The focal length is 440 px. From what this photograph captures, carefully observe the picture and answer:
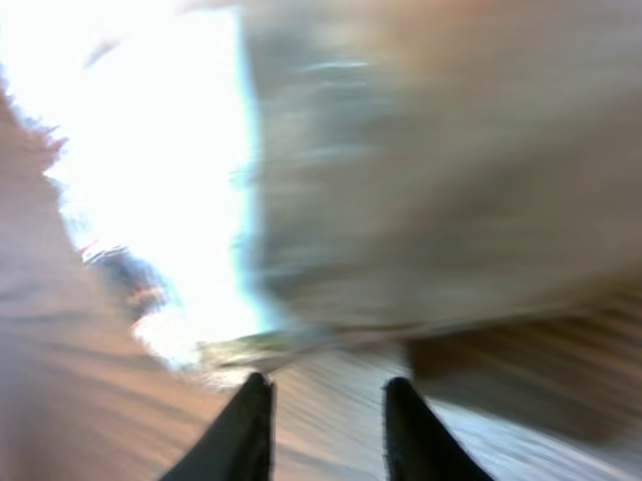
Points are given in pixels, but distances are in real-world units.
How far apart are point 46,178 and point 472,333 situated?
0.15 metres

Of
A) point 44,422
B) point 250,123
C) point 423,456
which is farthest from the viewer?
point 44,422

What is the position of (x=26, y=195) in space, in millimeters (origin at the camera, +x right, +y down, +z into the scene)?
(-112, -17, 169)

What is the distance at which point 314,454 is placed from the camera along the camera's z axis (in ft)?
0.42

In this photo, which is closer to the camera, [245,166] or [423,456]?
[423,456]

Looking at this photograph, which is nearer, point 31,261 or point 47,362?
point 31,261

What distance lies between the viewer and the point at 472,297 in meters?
0.09

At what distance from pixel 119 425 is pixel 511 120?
187 millimetres

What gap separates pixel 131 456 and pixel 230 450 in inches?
5.95

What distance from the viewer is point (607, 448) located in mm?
83

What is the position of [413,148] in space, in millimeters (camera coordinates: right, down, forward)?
(19, -18, 86)

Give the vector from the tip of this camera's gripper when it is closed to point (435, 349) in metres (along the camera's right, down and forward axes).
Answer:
(0.021, -0.010, 0.001)

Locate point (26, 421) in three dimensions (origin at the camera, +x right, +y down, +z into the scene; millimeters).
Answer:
(-156, 96, 236)

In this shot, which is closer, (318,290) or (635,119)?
(635,119)

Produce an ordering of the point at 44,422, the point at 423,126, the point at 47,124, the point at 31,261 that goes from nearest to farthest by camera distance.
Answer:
the point at 423,126 < the point at 47,124 < the point at 31,261 < the point at 44,422

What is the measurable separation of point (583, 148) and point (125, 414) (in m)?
0.18

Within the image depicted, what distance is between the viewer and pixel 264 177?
0.356 ft

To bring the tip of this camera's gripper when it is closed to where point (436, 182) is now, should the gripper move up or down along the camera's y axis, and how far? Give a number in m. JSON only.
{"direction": "up", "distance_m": 0.046}

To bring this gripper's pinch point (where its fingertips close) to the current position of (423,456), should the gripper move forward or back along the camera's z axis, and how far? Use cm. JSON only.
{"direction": "back", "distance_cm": 3.4}

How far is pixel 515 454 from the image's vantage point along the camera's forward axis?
9.3 cm

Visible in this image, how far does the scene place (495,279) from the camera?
83 millimetres

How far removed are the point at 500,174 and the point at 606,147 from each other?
0.02 metres

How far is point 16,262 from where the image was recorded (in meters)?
0.19

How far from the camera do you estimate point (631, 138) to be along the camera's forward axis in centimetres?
6.6

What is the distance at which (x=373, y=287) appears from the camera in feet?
0.33

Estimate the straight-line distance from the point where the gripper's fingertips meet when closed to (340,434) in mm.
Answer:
31
